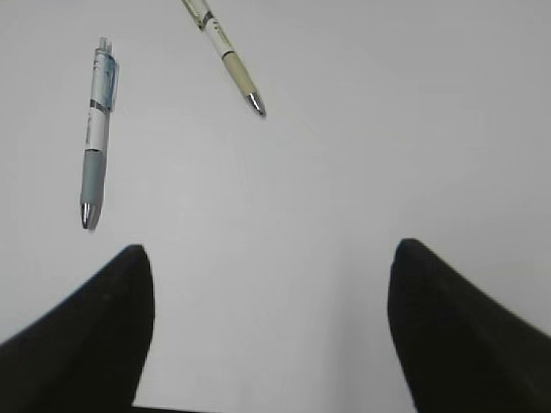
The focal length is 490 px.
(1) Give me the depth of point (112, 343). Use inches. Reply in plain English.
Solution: Measured from the camera, point (112, 343) is 3.8 inches away.
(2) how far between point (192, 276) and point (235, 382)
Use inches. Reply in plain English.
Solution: The real-world distance between point (192, 276) and point (235, 382) is approximately 2.7 inches.
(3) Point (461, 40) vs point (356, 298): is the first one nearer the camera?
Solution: nope
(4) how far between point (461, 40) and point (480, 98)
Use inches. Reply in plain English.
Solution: Point (461, 40) and point (480, 98) sit about 1.9 inches from each other.
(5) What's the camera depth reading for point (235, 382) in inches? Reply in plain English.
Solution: Point (235, 382) has a depth from the camera of 12.0 inches.
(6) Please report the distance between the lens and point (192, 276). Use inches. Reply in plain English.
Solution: Point (192, 276) appears at a camera distance of 12.7 inches.
